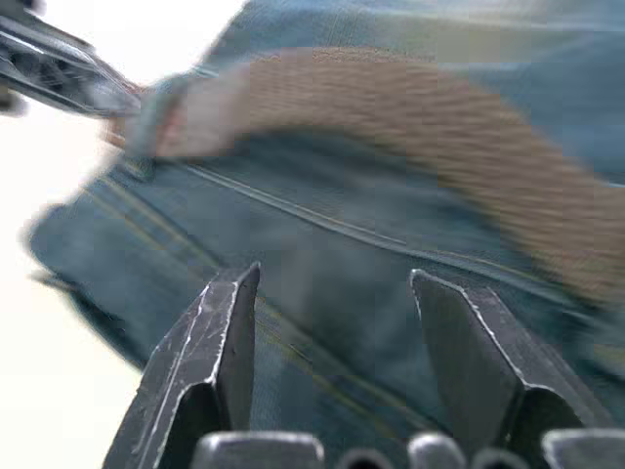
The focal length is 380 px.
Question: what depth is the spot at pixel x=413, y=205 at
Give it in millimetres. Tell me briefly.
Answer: Around 123 mm.

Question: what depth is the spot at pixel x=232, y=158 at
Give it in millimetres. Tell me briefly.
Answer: Around 155 mm.

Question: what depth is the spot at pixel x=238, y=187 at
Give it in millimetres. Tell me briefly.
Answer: Around 153 mm.

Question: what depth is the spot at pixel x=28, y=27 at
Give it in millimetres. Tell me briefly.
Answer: Around 151 mm.

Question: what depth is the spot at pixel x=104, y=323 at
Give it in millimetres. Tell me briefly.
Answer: Around 145 mm.

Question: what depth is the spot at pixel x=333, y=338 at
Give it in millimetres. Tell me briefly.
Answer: Around 115 mm.

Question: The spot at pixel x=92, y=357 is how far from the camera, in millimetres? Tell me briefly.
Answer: Roughly 145 mm.

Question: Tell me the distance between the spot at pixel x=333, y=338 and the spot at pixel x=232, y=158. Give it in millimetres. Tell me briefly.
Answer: Close to 83 mm.

